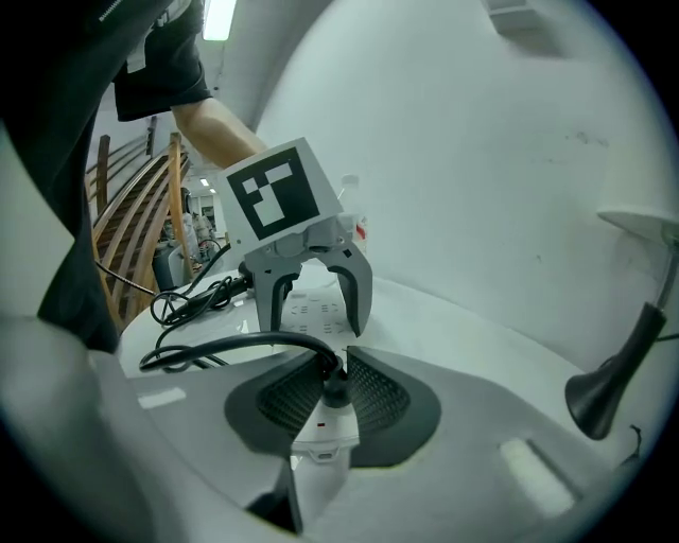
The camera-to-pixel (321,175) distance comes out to 0.10 metres.
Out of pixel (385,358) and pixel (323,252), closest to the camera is pixel (385,358).
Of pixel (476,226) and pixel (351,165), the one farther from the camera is pixel (351,165).
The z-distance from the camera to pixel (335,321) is 0.20 metres.
